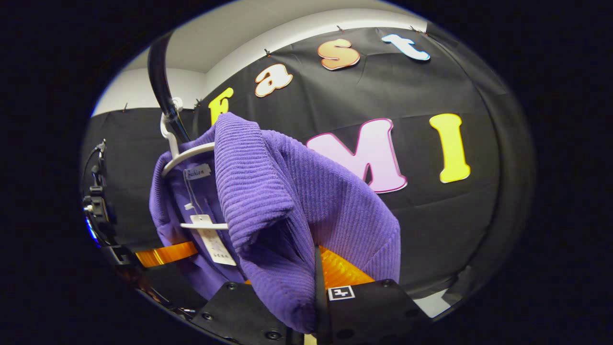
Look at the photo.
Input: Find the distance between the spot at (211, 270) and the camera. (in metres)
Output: The spot at (211, 270) appears at a camera distance of 0.148 m.
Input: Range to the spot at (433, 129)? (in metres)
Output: From the look of it, the spot at (433, 129) is 0.375 m from the camera.
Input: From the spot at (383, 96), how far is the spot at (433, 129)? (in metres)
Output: As the crow flies, the spot at (383, 96) to the spot at (433, 129) is 0.231 m.
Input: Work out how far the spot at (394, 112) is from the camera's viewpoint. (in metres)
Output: In camera coordinates, the spot at (394, 112) has a depth of 0.439 m.
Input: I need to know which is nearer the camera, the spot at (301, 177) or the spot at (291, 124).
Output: Between the spot at (291, 124) and the spot at (301, 177), the nearer to the camera turns out to be the spot at (301, 177).
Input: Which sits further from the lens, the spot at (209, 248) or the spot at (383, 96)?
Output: When the spot at (383, 96) and the spot at (209, 248) are compared by camera distance, the farther is the spot at (383, 96).
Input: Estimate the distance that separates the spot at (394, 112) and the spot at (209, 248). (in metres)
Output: In the real scene, the spot at (394, 112) and the spot at (209, 248) are separated by 0.638 m, point to point.
